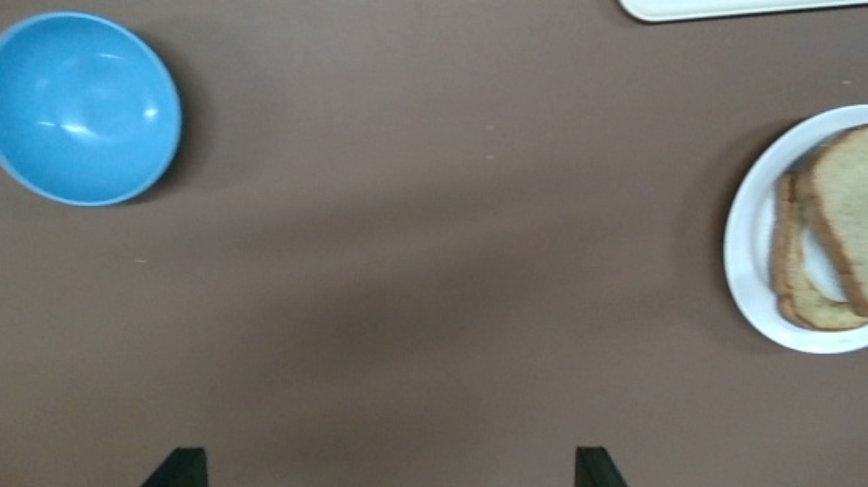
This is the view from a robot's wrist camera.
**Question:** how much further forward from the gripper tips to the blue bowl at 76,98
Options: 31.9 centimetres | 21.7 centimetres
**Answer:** 31.9 centimetres

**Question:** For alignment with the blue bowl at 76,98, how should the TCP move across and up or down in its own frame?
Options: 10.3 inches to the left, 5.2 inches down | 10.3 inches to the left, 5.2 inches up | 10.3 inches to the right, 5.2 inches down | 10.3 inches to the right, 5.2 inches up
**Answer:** 10.3 inches to the left, 5.2 inches up

